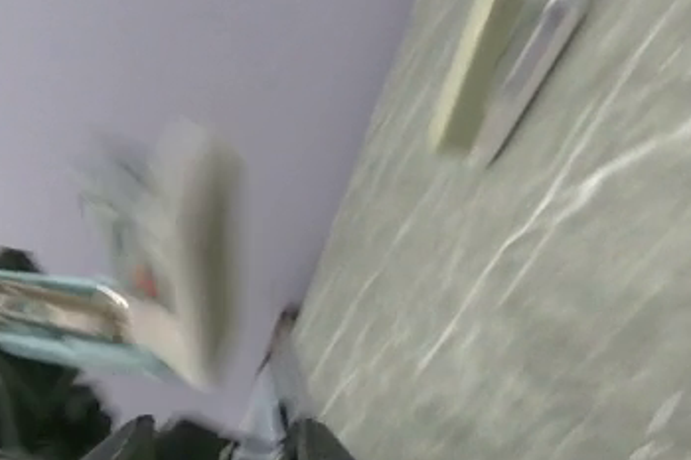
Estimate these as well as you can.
Work out how far the gripper fingertips are from the thin grey strip near (543,52). (Unit: cm) A rough figure will do. Use a full sentence.

The straight-line distance between the gripper tips and the thin grey strip near (543,52) is 36 centimeters.

